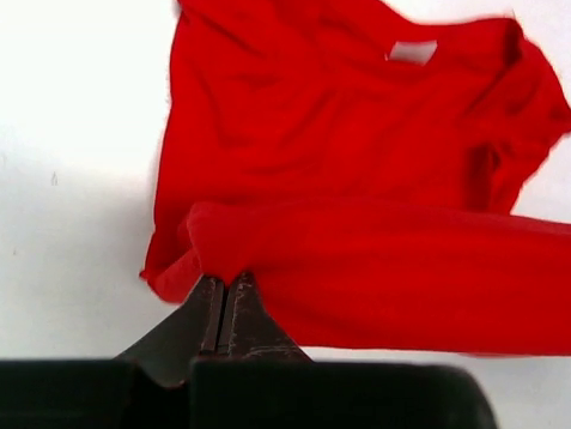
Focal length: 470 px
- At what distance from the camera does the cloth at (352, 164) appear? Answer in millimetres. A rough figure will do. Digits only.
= 321
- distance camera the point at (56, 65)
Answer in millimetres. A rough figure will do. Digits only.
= 270
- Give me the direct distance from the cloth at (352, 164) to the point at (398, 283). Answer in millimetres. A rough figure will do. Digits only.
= 146
